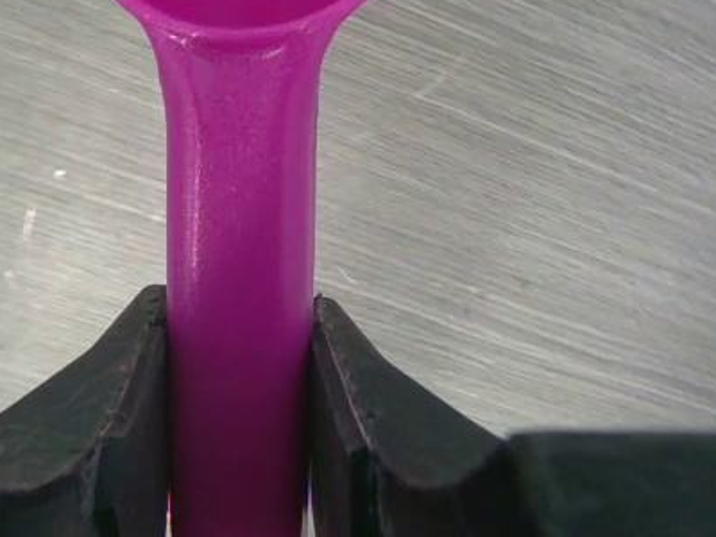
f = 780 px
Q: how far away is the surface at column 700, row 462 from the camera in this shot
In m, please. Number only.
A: 0.037
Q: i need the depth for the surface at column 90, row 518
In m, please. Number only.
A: 0.062
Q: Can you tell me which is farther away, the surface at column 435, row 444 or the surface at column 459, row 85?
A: surface at column 459, row 85
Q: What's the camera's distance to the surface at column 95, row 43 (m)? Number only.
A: 0.298
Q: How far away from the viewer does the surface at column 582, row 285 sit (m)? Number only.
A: 0.378
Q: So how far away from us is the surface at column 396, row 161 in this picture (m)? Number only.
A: 0.341
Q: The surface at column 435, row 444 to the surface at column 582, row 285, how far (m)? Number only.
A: 0.314
